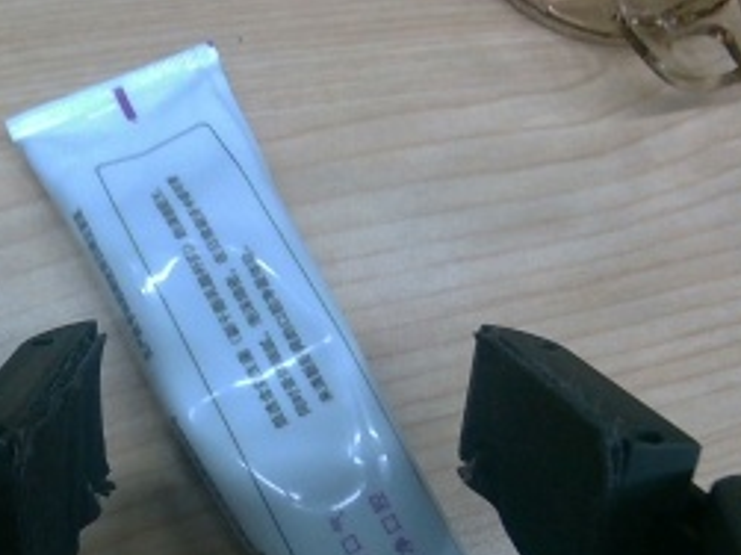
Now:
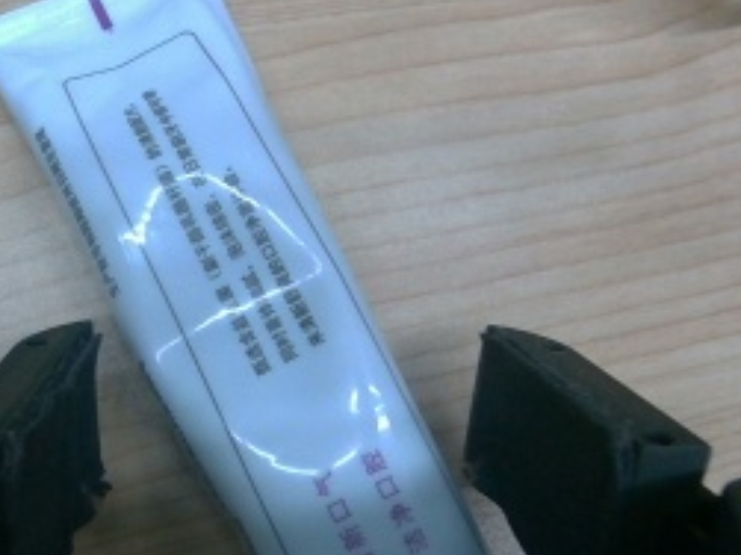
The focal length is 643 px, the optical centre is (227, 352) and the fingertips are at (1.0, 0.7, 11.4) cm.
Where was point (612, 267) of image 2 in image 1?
[574, 323]
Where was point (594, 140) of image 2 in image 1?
[555, 212]
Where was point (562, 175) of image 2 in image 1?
[528, 243]
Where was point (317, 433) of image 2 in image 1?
[330, 479]
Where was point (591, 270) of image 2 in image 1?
[556, 326]
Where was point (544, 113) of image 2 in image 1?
[511, 188]
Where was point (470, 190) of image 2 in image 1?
[450, 257]
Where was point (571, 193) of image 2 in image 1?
[536, 259]
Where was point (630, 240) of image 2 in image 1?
[588, 300]
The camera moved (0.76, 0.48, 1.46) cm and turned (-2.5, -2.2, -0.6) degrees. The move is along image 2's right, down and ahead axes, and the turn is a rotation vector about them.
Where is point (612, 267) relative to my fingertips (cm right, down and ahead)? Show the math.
Match in image 1: (574, 323)
Lens distortion: small
With the camera's turn undone = (574, 323) rotated by (2.5, 2.2, 0.6) degrees = (608, 298)
Shift in y = 298 − 267 = 31 px
Pixels from centre = 298 − 352 = -54 px
Depth = (focal length × move down − pixels from centre × move ahead) ÷ shift = (643 × 0.48 − (-54) × 1.46) ÷ 31 = (308.64 − (-78.84)) ÷ 31 = 387.48 ÷ 31 = 12.5 cm
Right of the camera = (x − centre x) × depth ÷ focal length = (612 − 227) × 12.5 ÷ 643 = 7.5 cm
Down from the camera = (y − centre y) × depth ÷ focal length = (267 − 352) × 12.5 ÷ 643 = -1.7 cm
From the fingertips = (right, down, depth) − fingertips = (7.5, -1.7, 12.5) − (1.0, 0.7, 11.4) = (6.5, -2.4, 1.1) cm
Is that point where the fingertips would close? no
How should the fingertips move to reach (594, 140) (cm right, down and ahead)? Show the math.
Match in image 1: (555, 212)
Lens distortion: small
With the camera's turn undone = (555, 212) rotated by (2.5, 2.2, 0.6) degrees = (592, 183)
Shift in y = 183 − 140 = 43 px
Pixels from centre = 183 − 352 = -169 px
Depth = (focal length × move down − pixels from centre × move ahead) ÷ shift = (643 × 0.48 − (-169) × 1.46) ÷ 43 = (308.64 − (-246.74)) ÷ 43 = 555.38 ÷ 43 = 12.9 cm
Right of the camera = (x − centre x) × depth ÷ focal length = (594 − 227) × 12.9 ÷ 643 = 7.4 cm
Down from the camera = (y − centre y) × depth ÷ focal length = (140 − 352) × 12.9 ÷ 643 = -4.3 cm
From the fingertips = (right, down, depth) − fingertips = (7.4, -4.3, 12.9) − (1.0, 0.7, 11.4) = (6.4, -5.0, 1.5) cm
Is that point where the fingertips would close? no
